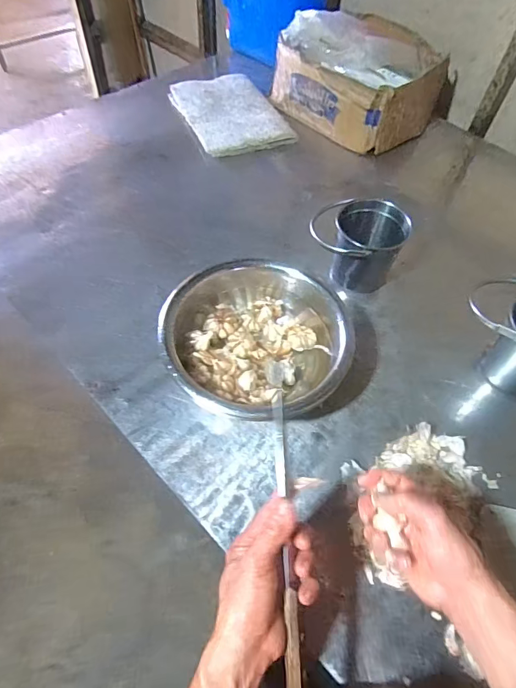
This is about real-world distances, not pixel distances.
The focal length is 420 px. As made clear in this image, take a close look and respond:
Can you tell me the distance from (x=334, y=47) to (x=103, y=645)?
1.667 meters

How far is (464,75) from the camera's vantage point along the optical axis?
1.165m

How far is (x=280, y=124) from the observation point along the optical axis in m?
1.094

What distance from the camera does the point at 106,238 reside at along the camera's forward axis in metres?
0.880

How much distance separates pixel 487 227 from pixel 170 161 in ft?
2.538

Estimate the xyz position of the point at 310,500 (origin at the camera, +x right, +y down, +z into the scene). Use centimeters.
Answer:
(7.5, 22.4, 60.0)

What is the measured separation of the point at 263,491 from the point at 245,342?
0.763 feet

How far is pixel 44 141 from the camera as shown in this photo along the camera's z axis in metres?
1.063

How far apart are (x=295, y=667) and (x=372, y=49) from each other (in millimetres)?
1240

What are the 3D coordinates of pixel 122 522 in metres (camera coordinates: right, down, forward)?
(-0.413, 0.543, 1.271)

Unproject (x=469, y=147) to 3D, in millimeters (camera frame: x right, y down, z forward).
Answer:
(593, -552, 1171)

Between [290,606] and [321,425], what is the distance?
0.307 m

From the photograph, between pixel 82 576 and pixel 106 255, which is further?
pixel 82 576

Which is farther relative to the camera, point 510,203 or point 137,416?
point 510,203

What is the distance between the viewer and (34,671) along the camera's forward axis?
42.01 inches

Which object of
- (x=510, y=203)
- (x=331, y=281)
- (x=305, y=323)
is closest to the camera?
(x=305, y=323)

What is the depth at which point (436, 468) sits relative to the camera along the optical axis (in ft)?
2.004

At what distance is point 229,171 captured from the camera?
3.453 feet

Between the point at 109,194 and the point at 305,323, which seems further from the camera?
the point at 109,194

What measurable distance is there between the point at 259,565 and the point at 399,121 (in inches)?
41.35

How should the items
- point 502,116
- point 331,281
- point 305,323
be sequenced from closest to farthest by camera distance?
point 305,323
point 331,281
point 502,116

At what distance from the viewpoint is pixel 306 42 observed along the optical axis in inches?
40.02

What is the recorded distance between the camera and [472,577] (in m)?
0.378
